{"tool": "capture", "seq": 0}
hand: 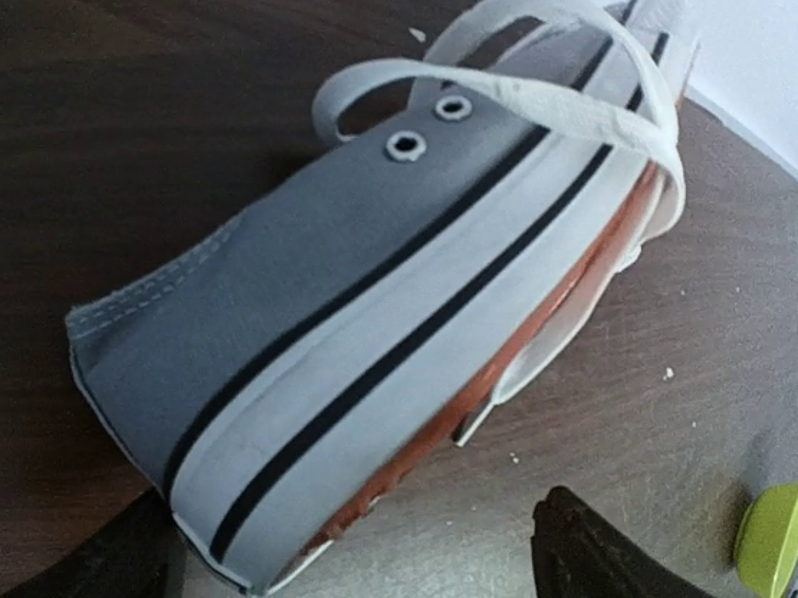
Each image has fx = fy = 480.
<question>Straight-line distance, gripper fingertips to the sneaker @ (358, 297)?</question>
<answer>5.3 cm</answer>
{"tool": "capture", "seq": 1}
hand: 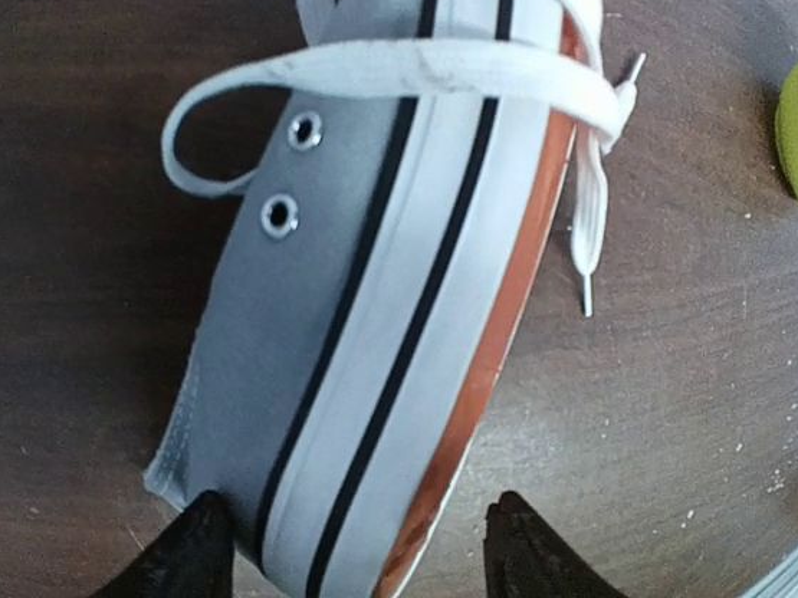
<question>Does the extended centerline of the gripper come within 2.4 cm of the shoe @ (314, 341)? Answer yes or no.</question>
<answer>no</answer>
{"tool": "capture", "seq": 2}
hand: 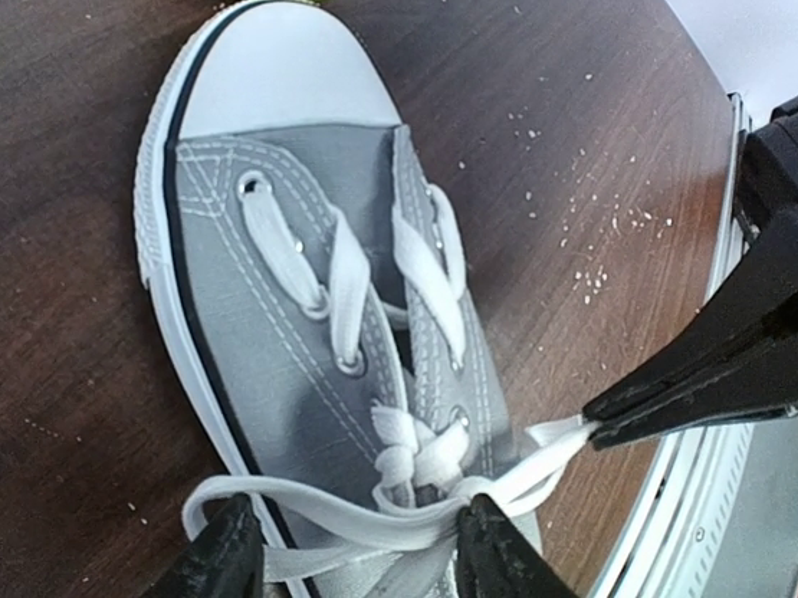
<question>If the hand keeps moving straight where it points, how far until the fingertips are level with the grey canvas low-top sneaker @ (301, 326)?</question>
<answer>3.7 cm</answer>
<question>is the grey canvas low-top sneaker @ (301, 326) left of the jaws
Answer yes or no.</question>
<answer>yes</answer>
